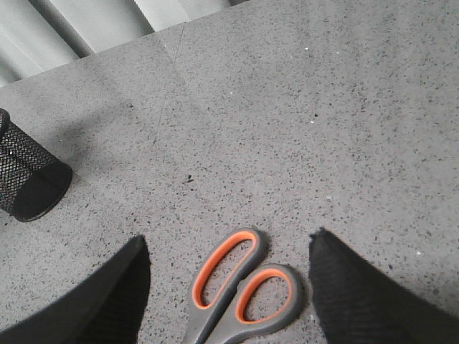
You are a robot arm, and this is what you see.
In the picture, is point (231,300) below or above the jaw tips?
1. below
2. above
1.
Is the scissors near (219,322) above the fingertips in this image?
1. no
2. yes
1.
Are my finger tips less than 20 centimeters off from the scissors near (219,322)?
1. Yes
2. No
1.
